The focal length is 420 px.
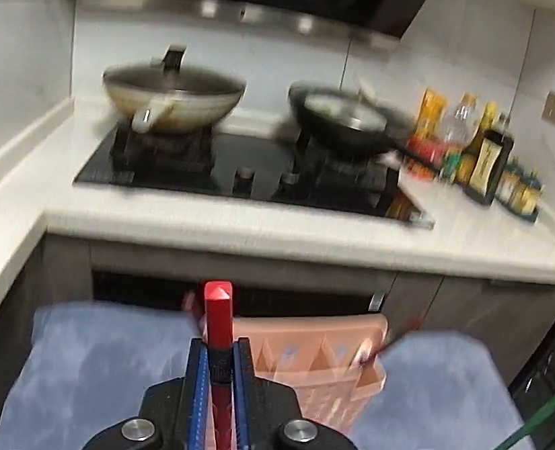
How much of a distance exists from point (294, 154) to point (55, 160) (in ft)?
1.956

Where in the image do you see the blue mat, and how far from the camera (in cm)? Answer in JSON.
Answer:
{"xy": [98, 364], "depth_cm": 45.4}

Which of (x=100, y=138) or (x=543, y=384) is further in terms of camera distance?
(x=543, y=384)

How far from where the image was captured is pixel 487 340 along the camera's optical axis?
0.981 metres

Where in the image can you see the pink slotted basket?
(320, 364)

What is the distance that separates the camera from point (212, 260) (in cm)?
73.3

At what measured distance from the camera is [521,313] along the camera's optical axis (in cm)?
95.0

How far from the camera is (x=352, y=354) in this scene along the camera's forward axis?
0.437 m

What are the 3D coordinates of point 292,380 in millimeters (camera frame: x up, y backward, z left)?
(-131, -332, -15)

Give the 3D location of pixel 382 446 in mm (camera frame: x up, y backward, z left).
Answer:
(-265, -441, -136)

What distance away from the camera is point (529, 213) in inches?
43.29

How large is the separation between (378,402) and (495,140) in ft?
2.786

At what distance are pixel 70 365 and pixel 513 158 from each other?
4.351ft

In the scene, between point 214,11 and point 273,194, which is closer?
point 273,194

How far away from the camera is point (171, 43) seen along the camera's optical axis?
106.0cm

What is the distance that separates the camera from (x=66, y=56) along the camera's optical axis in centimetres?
97.8

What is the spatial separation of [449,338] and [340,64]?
2.763ft

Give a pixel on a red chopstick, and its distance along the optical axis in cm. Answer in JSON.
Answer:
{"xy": [219, 324], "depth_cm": 11.0}

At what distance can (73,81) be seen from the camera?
3.490 ft

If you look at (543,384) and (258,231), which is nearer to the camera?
(258,231)
